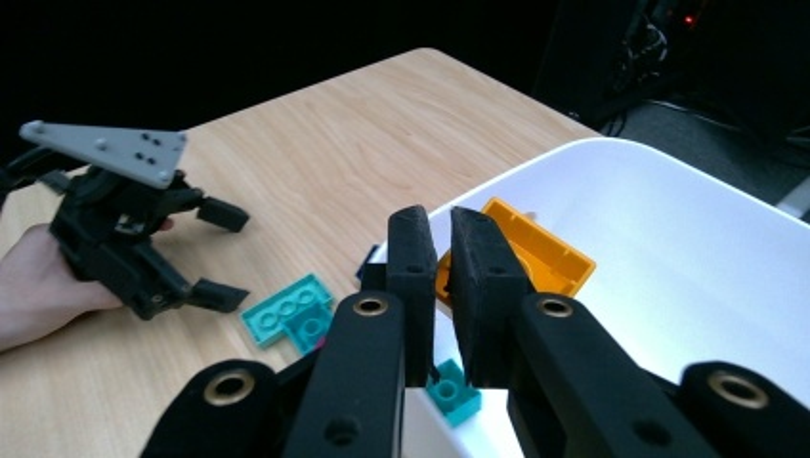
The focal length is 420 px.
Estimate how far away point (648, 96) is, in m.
1.660
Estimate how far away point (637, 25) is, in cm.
146.0
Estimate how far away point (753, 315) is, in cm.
21.2
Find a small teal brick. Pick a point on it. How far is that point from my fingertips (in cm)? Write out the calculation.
Where the fingertips would meet: at (437, 252), depth: about 11.2 cm
Small teal brick: at (457, 397), depth: about 24.9 cm
Forward = object depth - fingertip depth = 24.9 - 11.2 = 13.7 cm
Right of the fingertips: about 2.3 cm
Down from the fingertips: about 9.5 cm
Distance = sqrt(forward^2 + right^2 + down^2) = sqrt(13.7^2 + 2.3^2 + 9.5^2) = 16.8 cm
